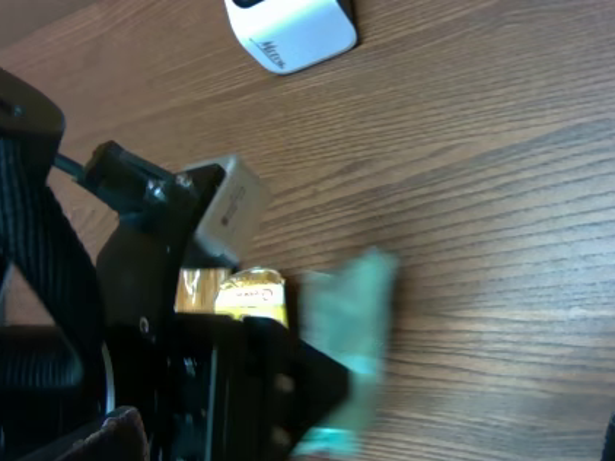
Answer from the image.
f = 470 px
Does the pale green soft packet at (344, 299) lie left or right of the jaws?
It's left for the pale green soft packet at (344, 299).
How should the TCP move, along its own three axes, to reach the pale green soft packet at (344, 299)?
In the tool frame, the offset from the fingertips to the pale green soft packet at (344, 299) is 0.022 m left, 0.107 m down and 0.247 m forward.
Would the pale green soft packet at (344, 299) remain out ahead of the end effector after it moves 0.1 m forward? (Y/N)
Y.
